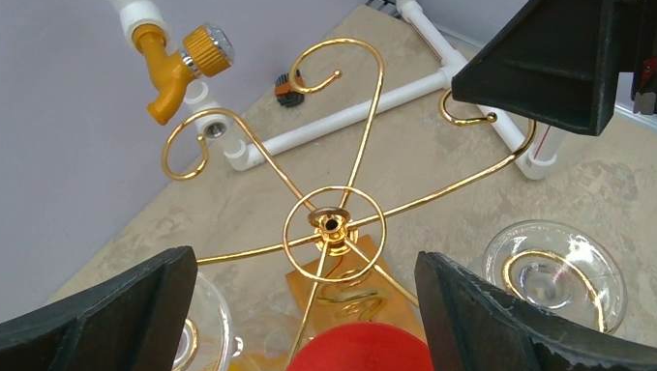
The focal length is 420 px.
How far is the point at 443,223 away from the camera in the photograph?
0.55 meters

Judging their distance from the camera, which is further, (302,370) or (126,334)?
(302,370)

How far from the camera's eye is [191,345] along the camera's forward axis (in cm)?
18.4

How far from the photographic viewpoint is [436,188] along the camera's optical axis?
1.894 ft

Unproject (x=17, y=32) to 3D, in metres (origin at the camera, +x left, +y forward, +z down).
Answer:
(0.305, 0.399, -0.150)

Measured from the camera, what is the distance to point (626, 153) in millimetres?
559

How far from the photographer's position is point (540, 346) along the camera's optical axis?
6.4cm

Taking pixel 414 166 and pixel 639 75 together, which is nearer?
pixel 639 75

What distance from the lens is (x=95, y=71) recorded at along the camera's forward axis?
0.48 meters

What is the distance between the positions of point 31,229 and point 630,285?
732 millimetres

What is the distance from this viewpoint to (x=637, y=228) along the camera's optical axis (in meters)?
0.51

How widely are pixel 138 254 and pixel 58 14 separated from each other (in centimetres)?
33.2

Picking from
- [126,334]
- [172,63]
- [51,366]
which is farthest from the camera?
[172,63]

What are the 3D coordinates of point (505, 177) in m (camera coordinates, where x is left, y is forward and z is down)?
(-0.243, 0.571, -0.011)

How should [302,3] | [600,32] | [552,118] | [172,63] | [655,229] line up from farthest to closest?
[302,3] → [655,229] → [172,63] → [552,118] → [600,32]

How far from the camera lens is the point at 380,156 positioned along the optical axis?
0.62m

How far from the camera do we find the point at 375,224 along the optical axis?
56.8cm

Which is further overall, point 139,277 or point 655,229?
point 655,229

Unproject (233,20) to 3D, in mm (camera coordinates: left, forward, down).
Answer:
(135, 586, -234)

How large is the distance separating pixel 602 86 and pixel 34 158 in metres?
0.55

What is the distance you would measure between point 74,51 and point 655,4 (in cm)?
50.3

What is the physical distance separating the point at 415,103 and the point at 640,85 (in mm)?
493

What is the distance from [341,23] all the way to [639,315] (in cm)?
62.5
